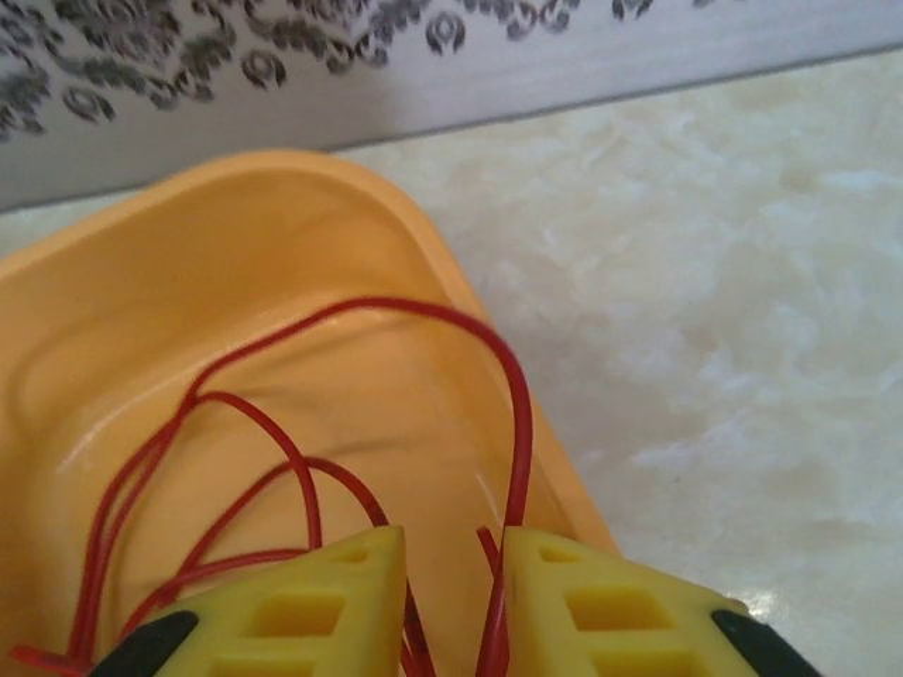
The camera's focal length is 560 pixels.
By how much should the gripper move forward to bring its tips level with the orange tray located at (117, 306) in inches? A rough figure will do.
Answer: 3
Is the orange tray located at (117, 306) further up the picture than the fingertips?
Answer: yes
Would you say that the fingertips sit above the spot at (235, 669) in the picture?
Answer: yes
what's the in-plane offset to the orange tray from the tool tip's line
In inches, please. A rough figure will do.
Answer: 4 left / 1 up
